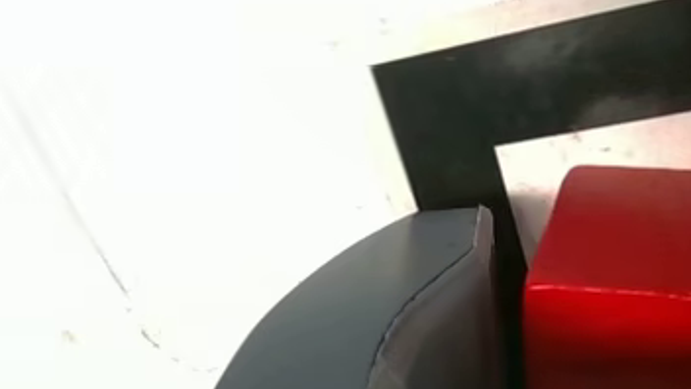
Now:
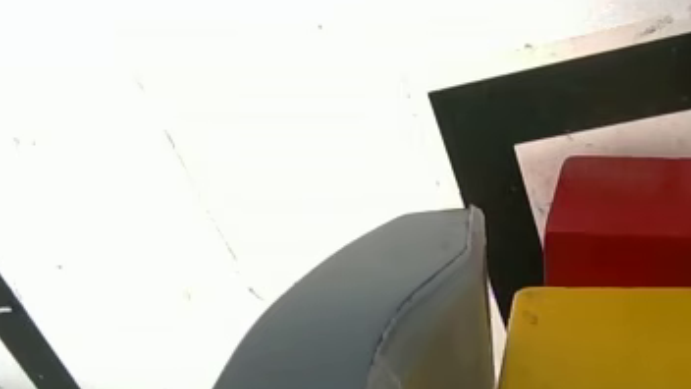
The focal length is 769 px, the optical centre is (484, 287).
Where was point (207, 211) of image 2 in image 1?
[83, 227]
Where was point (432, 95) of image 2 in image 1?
[377, 69]
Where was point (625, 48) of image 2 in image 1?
[664, 0]
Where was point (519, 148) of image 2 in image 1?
[502, 151]
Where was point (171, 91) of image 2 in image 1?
[23, 59]
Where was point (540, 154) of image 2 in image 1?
[533, 161]
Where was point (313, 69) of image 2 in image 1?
[209, 30]
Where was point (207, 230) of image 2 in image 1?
[85, 253]
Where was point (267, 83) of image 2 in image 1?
[149, 49]
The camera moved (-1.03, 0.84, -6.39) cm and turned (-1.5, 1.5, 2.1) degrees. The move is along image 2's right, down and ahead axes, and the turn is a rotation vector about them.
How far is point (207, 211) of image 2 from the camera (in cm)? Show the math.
Match in image 1: (83, 227)
Lens distortion: small
Without the rotation = (83, 227) rotated by (1.5, -1.5, -2.1) degrees = (54, 221)
Shift in x = 54 - 207 = -153 px
Pixels from centre = 54 - 484 = -430 px
Depth = (focal length * move right - pixels from centre * move ahead) / shift = (769 * (-1.03) - (-430) * (-6.39)) / (-153) = (-792.07 - 2747.7) / (-153) = -3539.77 / (-153) = 23.1 cm
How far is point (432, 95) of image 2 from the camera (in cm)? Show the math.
Match in image 1: (377, 69)
Lens distortion: small
Without the rotation = (377, 69) rotated by (1.5, -1.5, -2.1) degrees = (347, 51)
Shift in x = 347 - 432 = -85 px
Pixels from centre = 347 - 484 = -137 px
Depth = (focal length * move right - pixels from centre * move ahead) / shift = (769 * (-1.03) - (-137) * (-6.39)) / (-85) = (-792.07 - 875.43) / (-85) = -1667.5 / (-85) = 19.6 cm
